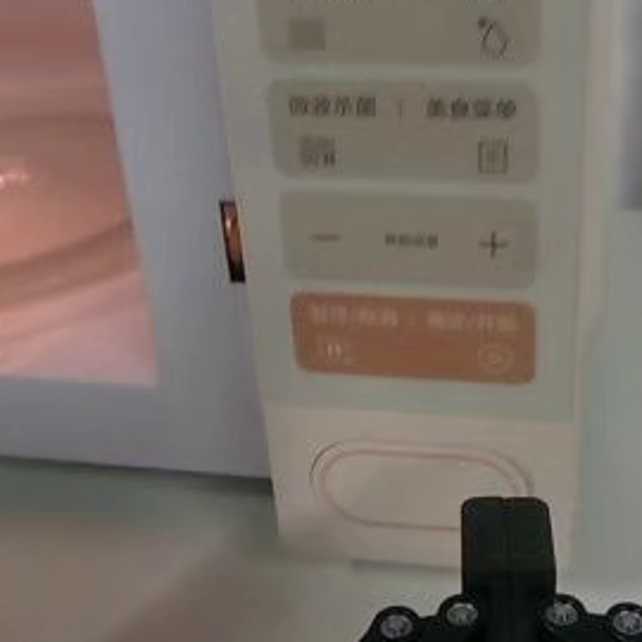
the large cream pill-shaped button depth from viewpoint - 245 millimetres.
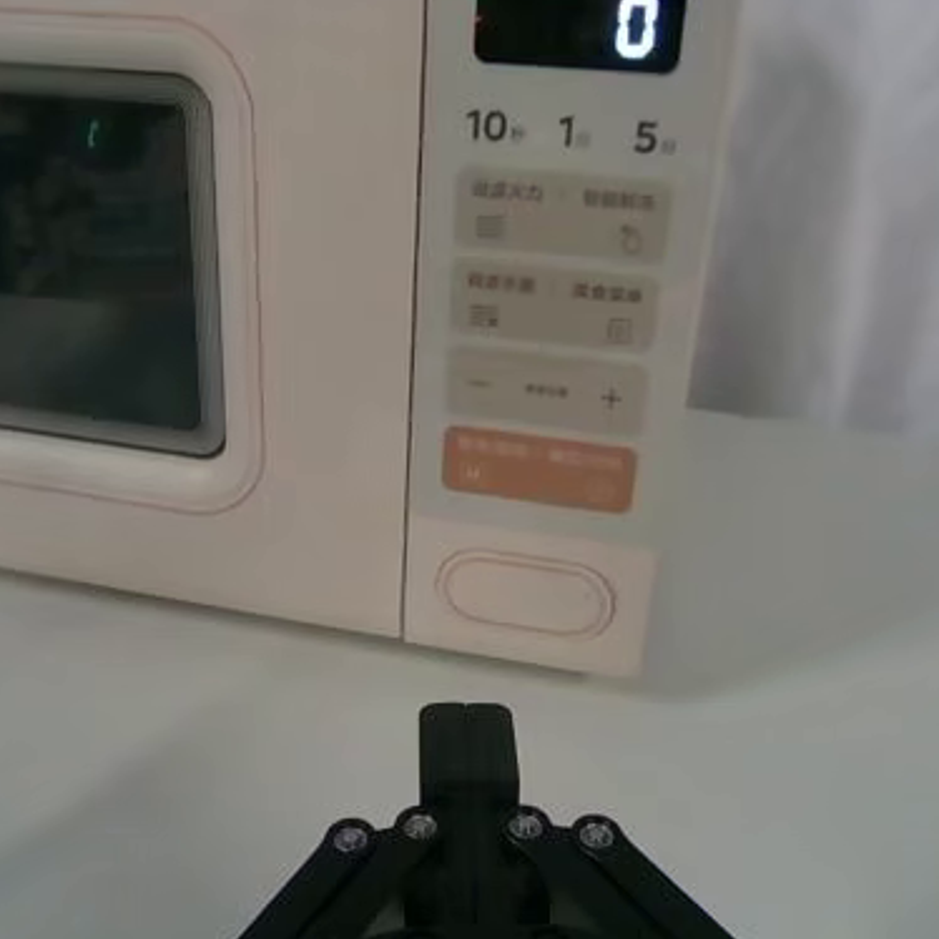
the button at pixel (493,588) depth from viewpoint - 324 millimetres.
